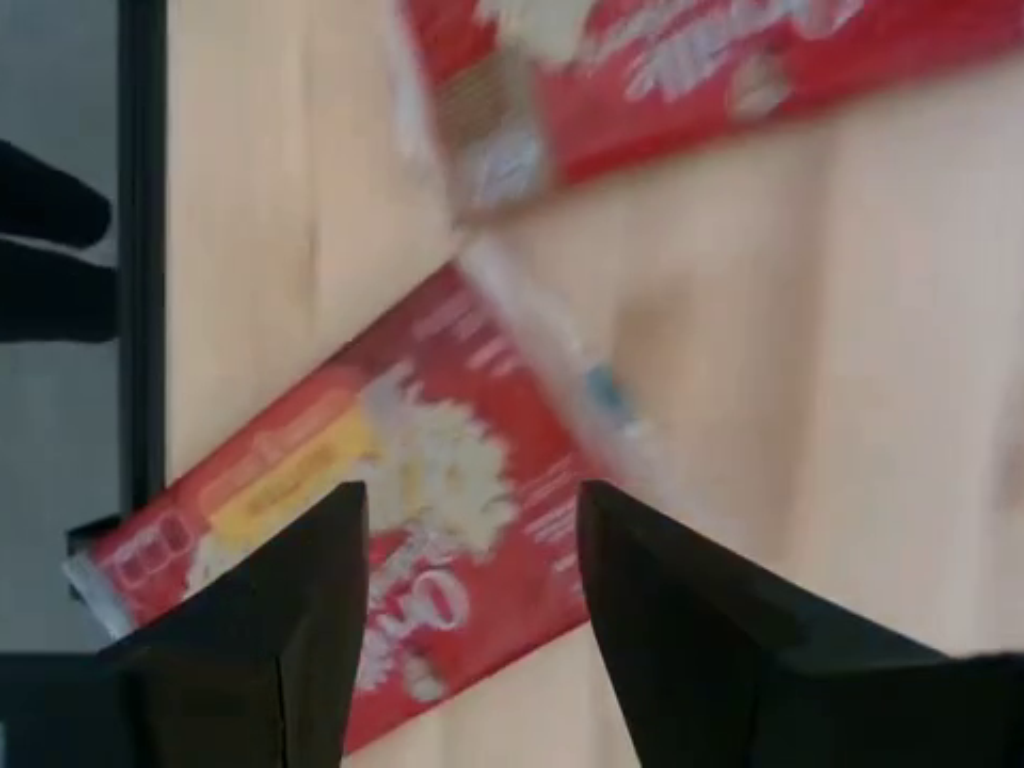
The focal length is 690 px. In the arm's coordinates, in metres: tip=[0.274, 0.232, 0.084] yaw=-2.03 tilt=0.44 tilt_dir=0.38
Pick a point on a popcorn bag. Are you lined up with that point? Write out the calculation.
Popcorn bag: pixel (459, 412)
Spot straight below the gripper: (556, 435)
Offset right in the picture ~ -0.027 m
Offset up in the picture ~ 0.005 m
Picture right, in the arm's axes = (cos(yaw), sin(yaw)) = (cos(-2.03), sin(-2.03)) = (-0.443, -0.896)
Picture up, in the arm's axes = (-sin(yaw), cos(yaw)) = (0.896, -0.443)
Move = offset right * picture right + offset up * picture up = -0.027 * (-0.443, -0.896) + 0.005 * (0.896, -0.443) = (0.016, 0.022) m
Target = tip + move = (0.274, 0.232) + (0.016, 0.022) = (0.290, 0.254) m
Length of the move = sqrt(0.016**2 + 0.022**2) = 0.027 m
Lined up (within 0.02 m)? 0.027 >= 0.02, so no
